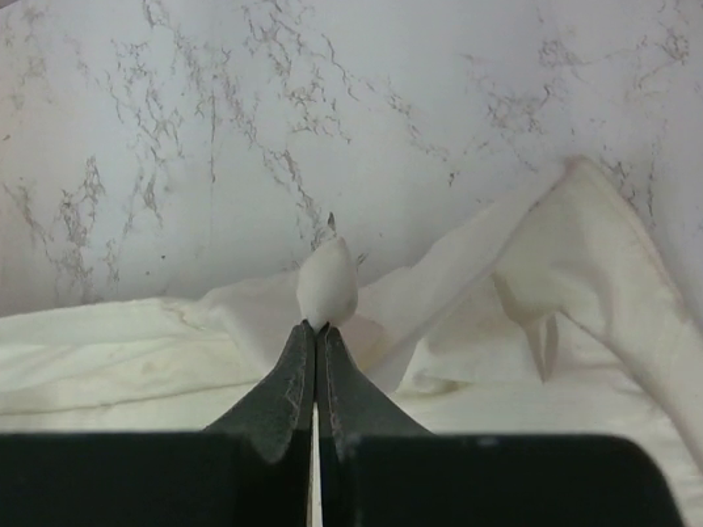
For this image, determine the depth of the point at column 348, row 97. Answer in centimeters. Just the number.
39.6

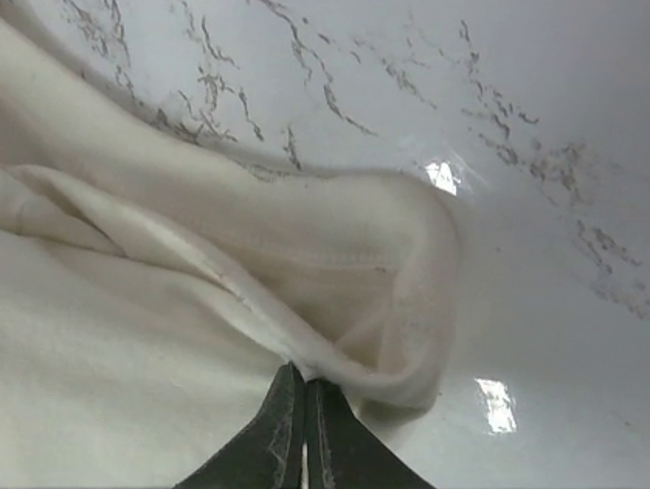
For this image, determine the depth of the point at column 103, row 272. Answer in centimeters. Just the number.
16.4

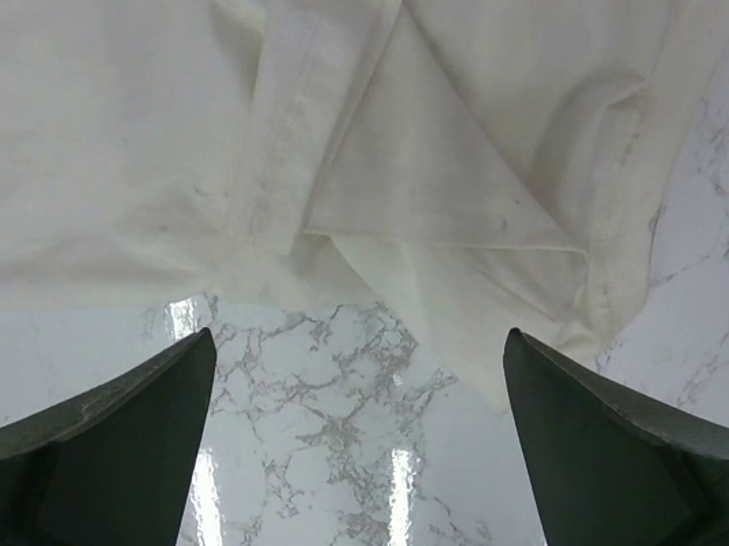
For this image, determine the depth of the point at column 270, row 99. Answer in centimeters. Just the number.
19.6

